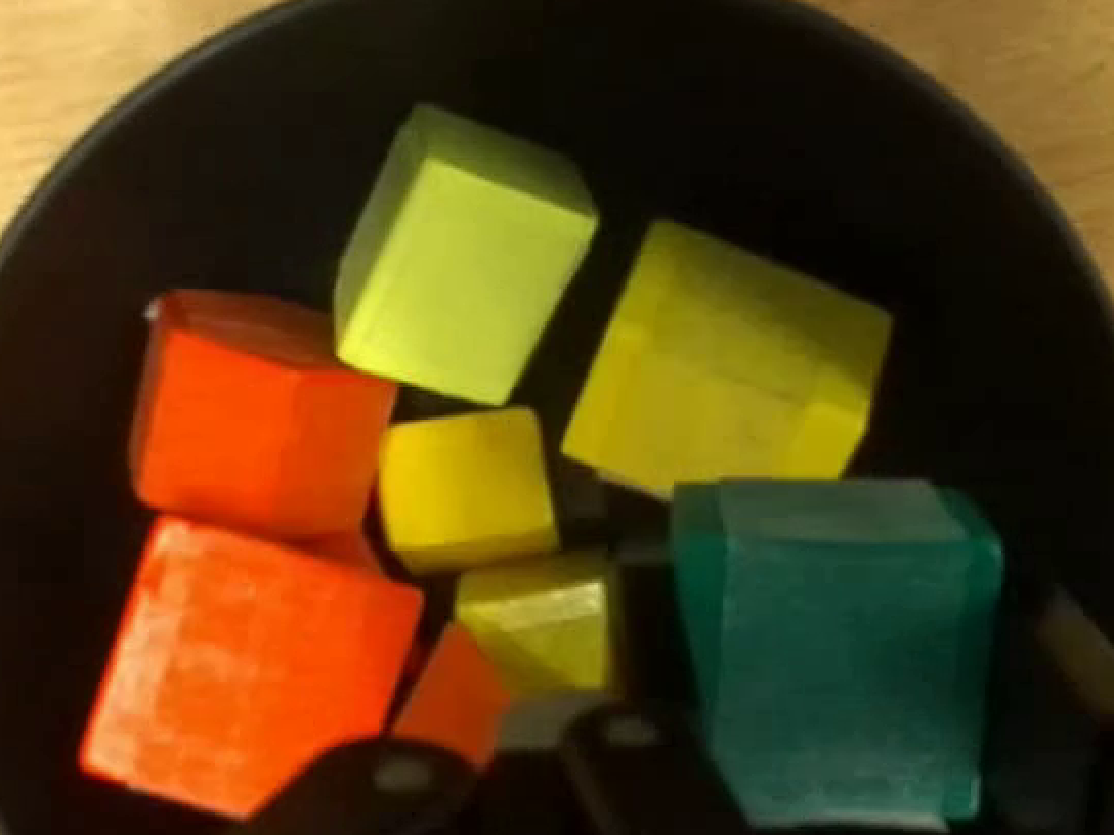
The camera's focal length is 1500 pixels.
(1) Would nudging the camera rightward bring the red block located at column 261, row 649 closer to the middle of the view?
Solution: no
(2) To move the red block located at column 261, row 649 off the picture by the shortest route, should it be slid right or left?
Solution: left
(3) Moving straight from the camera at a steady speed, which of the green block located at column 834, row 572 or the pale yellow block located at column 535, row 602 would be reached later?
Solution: the pale yellow block
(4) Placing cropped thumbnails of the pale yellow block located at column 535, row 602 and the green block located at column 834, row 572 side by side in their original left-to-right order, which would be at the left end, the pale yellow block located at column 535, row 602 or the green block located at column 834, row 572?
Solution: the pale yellow block
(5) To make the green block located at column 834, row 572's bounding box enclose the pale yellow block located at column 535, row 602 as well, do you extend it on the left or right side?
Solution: left
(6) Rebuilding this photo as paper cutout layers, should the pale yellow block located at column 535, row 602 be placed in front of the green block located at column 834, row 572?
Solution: no
